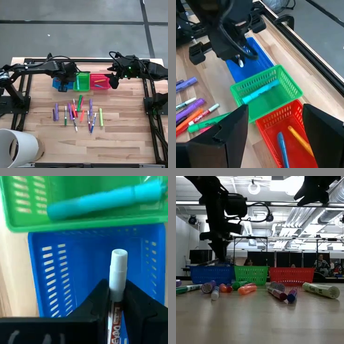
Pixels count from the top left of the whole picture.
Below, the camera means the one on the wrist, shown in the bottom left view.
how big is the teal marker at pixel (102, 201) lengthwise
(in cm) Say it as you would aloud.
Twelve centimetres.

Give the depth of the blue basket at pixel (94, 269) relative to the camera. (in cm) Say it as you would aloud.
Eighteen centimetres.

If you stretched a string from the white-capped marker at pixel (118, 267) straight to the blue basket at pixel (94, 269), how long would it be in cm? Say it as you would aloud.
Ten centimetres.

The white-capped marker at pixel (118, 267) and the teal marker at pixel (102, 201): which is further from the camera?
The teal marker.

